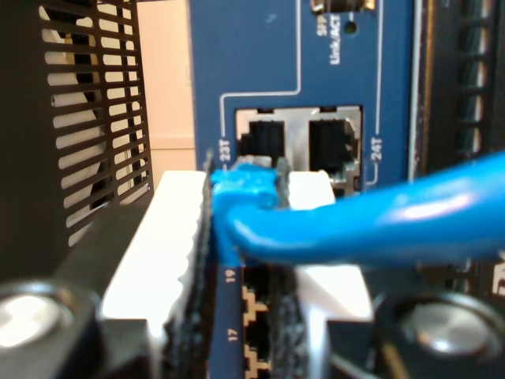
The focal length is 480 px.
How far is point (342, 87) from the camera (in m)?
0.10
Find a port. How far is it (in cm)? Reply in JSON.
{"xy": [321, 136], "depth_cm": 10.1}
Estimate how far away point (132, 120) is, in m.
0.47
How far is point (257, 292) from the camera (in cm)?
10.7
